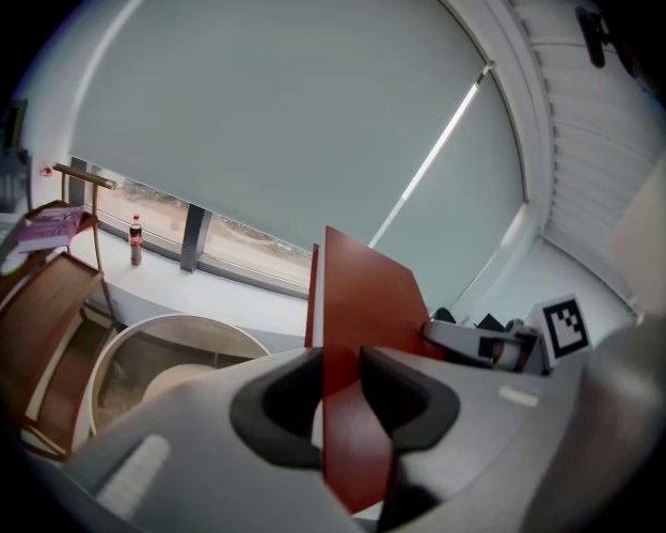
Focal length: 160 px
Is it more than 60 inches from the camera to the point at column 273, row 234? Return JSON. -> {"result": false}
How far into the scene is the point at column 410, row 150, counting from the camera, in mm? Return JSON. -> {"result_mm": 627}
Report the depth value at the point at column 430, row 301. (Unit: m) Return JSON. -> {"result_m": 1.482}
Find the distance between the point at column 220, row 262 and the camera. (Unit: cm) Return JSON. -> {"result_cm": 78.6}
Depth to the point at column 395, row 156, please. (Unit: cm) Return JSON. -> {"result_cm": 63.1}
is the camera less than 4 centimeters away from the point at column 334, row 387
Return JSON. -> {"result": false}
